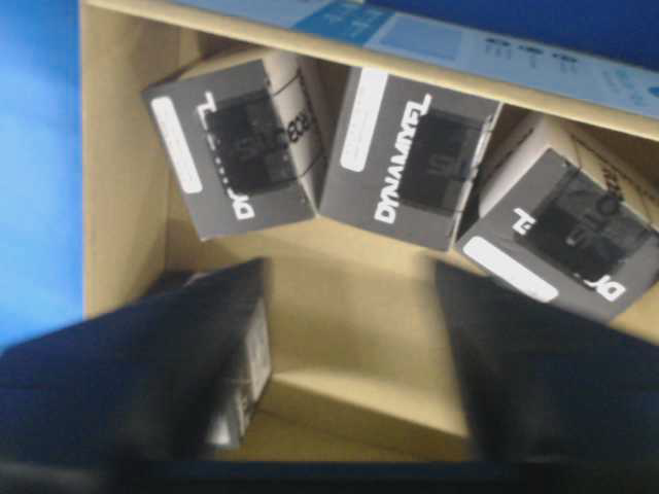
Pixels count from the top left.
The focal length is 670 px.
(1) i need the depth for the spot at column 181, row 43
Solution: Depth: 10.7 in.
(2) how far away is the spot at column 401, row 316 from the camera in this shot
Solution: Estimated at 11.9 in.
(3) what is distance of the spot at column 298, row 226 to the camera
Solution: Depth: 11.6 in.
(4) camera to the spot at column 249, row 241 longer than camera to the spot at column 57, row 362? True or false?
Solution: True.
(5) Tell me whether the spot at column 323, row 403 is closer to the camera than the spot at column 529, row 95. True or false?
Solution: False.
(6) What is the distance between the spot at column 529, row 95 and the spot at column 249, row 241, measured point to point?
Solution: Estimated: 6.2 in.
